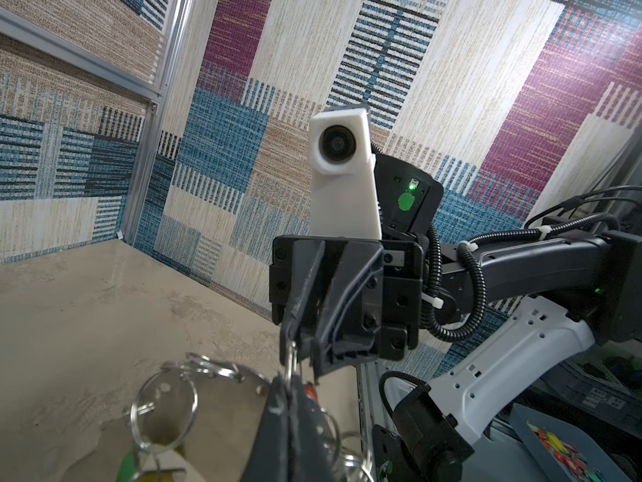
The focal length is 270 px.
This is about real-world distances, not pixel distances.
> Q: distance between point (317, 453) and point (176, 321)?
550 millimetres
> Point (317, 453) — depth?
65 millimetres
> How far back from point (176, 321) is point (405, 68) along the optical axis?
91 millimetres
> How much further away from here is point (543, 204) than point (62, 384)?
332 millimetres
> What's the camera depth reading for point (446, 22)?
588 millimetres
